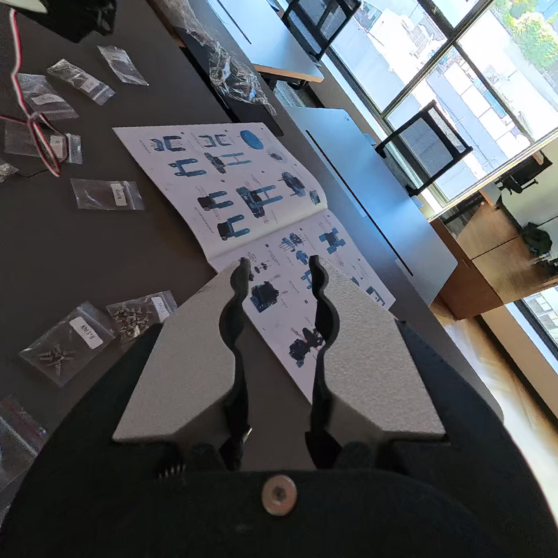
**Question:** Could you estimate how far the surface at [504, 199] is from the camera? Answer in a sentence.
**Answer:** The estimated depth of the surface at [504, 199] from the camera is 2.63 m.

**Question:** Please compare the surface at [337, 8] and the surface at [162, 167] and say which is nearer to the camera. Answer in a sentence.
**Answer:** Of the surface at [337, 8] and the surface at [162, 167], the shallower in depth is the surface at [162, 167].

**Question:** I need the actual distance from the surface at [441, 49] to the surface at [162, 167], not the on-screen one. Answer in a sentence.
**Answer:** The 3D distance between the surface at [441, 49] and the surface at [162, 167] comes to 3.42 m.

